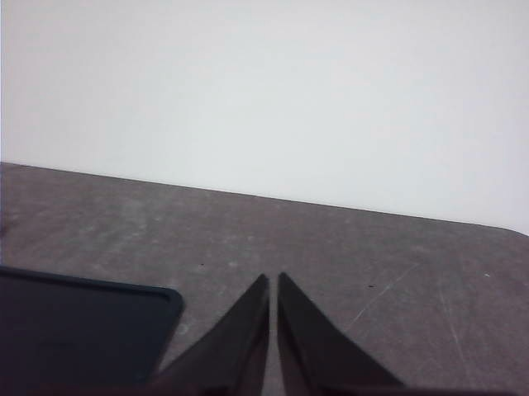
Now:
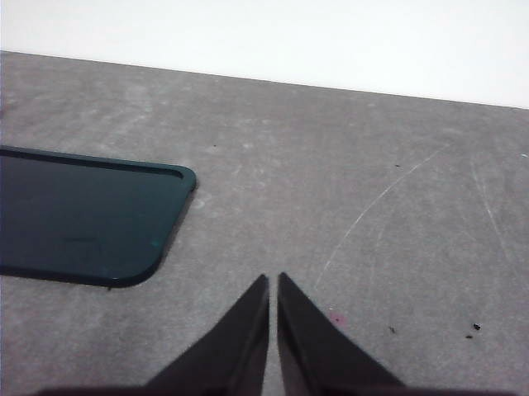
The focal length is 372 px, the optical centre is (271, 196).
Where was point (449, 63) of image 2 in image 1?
[414, 185]
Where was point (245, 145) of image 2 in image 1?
[230, 264]
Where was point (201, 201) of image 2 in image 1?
[185, 327]
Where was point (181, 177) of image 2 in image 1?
[167, 301]
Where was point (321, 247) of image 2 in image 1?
hidden
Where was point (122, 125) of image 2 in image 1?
[117, 243]
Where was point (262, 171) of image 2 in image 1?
hidden
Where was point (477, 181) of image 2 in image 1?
[444, 303]
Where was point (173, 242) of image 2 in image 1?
[157, 373]
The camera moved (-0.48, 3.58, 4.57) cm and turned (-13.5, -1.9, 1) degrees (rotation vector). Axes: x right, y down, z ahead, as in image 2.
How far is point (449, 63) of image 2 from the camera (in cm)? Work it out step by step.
Same point in image 1: (414, 185)
Lens distortion: small
Corrected for the turn = (414, 185) rotated by (13.5, 1.9, -1) degrees = (433, 91)
Parallax in y = 91 - 63 = 28 px
Pixels from centre = 91 - 196 = -105 px
Depth = (focal length × move down - pixels from centre × move ahead) / parallax = (372 × 3.58 - (-105) × 4.57) / 28 = (1331.76 - (-479.85)) / 28 = 1811.61 / 28 = 64.7 cm
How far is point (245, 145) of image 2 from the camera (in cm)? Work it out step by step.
Same point in image 1: (230, 264)
Lens distortion: small
Corrected for the turn = (230, 264) rotated by (13.5, 1.9, -1) degrees = (243, 176)
Parallax in y = 176 - 145 = 31 px
Pixels from centre = 176 - 196 = -20 px
Depth = (focal length × move down - pixels from centre × move ahead) / parallax = (372 × 3.58 - (-20) × 4.57) / 31 = (1331.76 - (-91.4)) / 31 = 1423.16 / 31 = 45.9 cm
